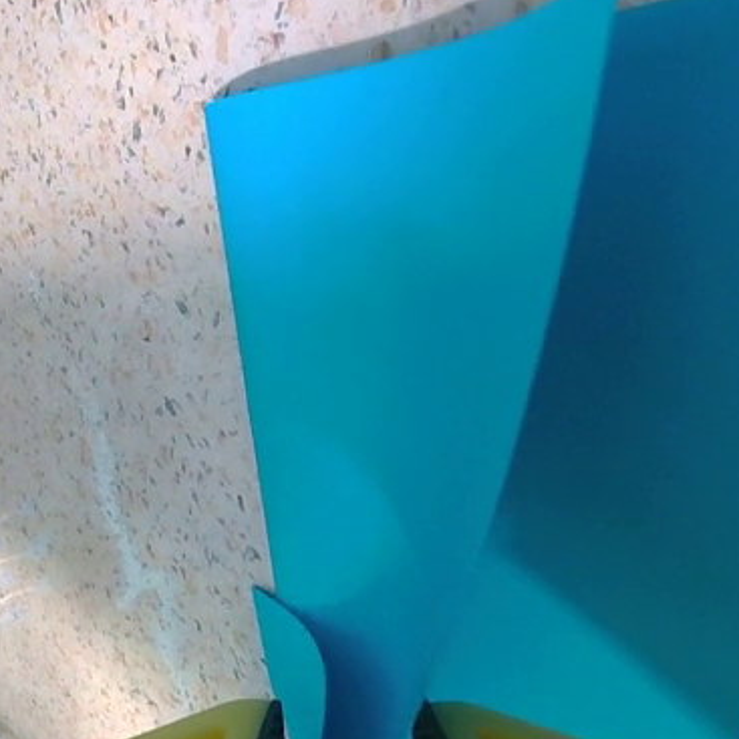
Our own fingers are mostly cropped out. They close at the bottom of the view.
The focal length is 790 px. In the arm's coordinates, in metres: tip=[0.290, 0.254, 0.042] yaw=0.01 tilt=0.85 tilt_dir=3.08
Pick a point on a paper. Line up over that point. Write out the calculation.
Paper: pixel (403, 200)
Where the gripper would land: (523, 622)
Offset right in the image ≈ -0.023 m
Offset up in the image ≈ 0.056 m
Image right, in the arm's axes = (cos(yaw), sin(yaw)) = (cos(0.01), sin(0.01)) = (1.000, 0.010)
Image up, in the arm's axes = (-sin(yaw), cos(yaw)) = (-0.010, 1.000)
Move = offset right × image right + offset up × image up = -0.023 × (1.000, 0.010) + 0.056 × (-0.010, 1.000) = (-0.024, 0.056) m
Goal = tip + move = (0.290, 0.254) + (-0.024, 0.056) = (0.266, 0.310) m
Distance to move = √((-0.024)² + 0.056²) = 0.061 m
Lined up to begin with (within 0.02 m)? 0.061 ≥ 0.02, so no
